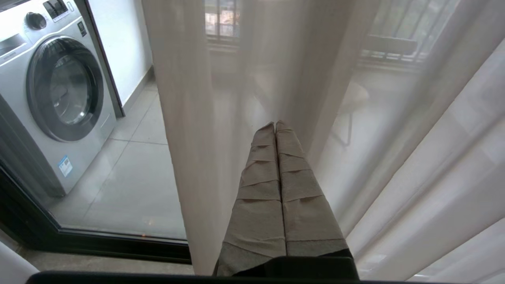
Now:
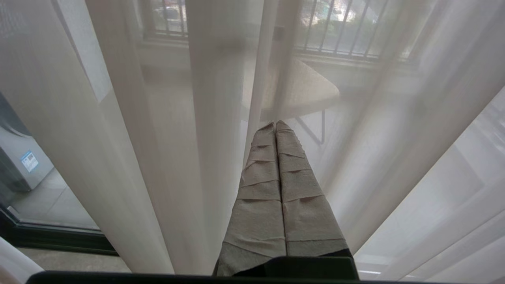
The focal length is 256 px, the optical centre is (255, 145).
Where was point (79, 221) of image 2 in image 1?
[116, 226]
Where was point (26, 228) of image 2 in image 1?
[66, 234]
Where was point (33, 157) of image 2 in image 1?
[68, 162]
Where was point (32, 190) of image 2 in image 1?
[66, 195]
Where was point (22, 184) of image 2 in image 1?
[58, 189]
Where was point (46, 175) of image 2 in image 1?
[79, 179]
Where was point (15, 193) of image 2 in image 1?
[53, 199]
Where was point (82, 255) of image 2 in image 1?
[124, 260]
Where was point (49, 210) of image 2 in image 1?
[84, 215]
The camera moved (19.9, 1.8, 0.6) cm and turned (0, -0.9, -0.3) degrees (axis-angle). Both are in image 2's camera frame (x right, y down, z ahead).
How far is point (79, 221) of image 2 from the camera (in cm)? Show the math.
Match in image 1: (116, 226)
Lens distortion: small
Corrected for the turn = (116, 226) rotated by (0, 0.9, 0.3) degrees = (121, 225)
Parallax in x = 121 - 79 = 42 px
Pixels from centre = 121 - 255 = -134 px
Depth = (focal length * move right - pixels from centre * move ahead) / parallax = (256 * 19.9 - (-134) * 0.6) / 42 = (5094.4 - (-80.4)) / 42 = 5174.8 / 42 = 123.2 cm
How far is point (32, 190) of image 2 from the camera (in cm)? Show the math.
Match in image 1: (66, 195)
Lens distortion: small
Corrected for the turn = (66, 195) rotated by (0, 0.9, 0.3) degrees = (72, 193)
Parallax in x = 72 - 32 = 40 px
Pixels from centre = 72 - 255 = -183 px
Depth = (focal length * move right - pixels from centre * move ahead) / parallax = (256 * 19.9 - (-183) * 0.6) / 40 = (5094.4 - (-109.8)) / 40 = 5204.2 / 40 = 130.1 cm
